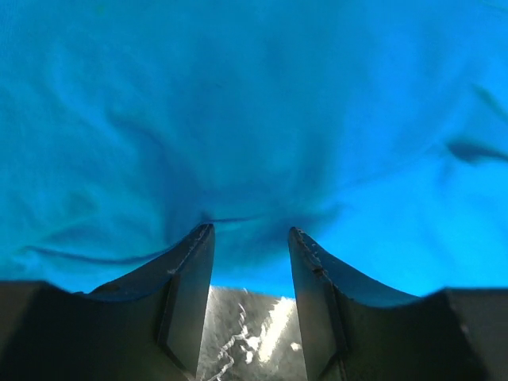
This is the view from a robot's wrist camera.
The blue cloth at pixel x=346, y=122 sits 13.1 centimetres from the camera.
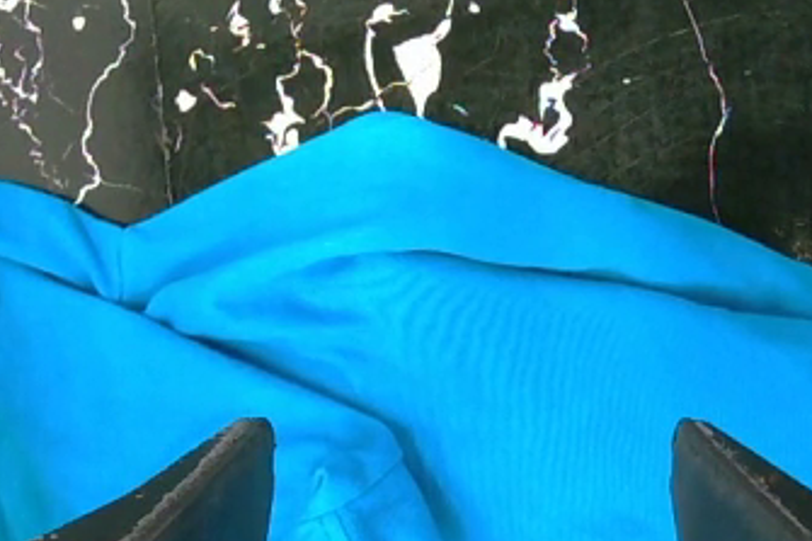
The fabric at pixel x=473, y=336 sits 27.2 centimetres from the camera.
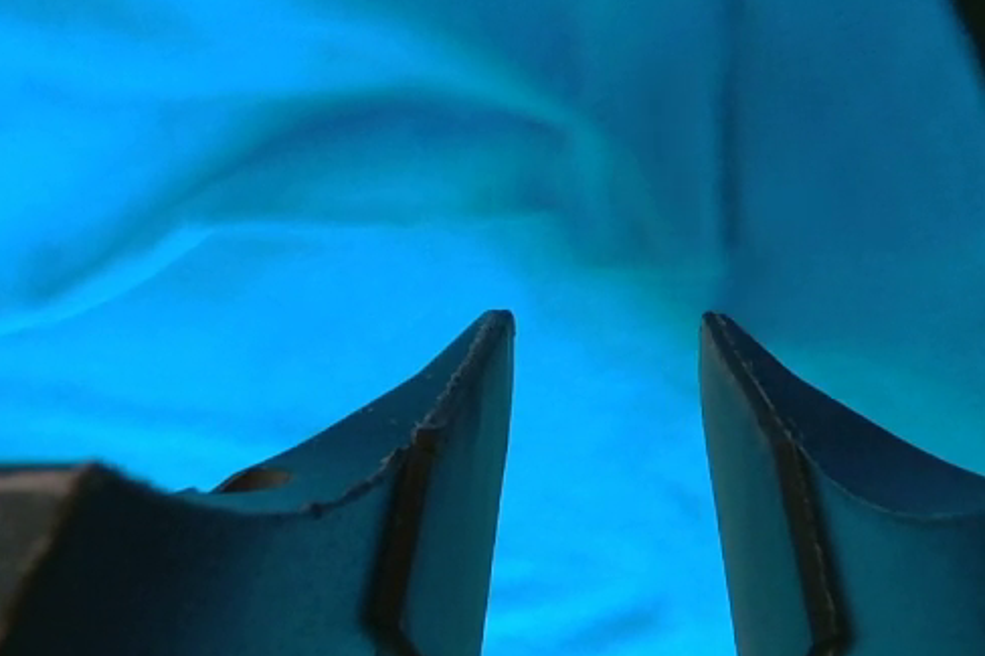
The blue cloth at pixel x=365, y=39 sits 14.9 centimetres from the camera.
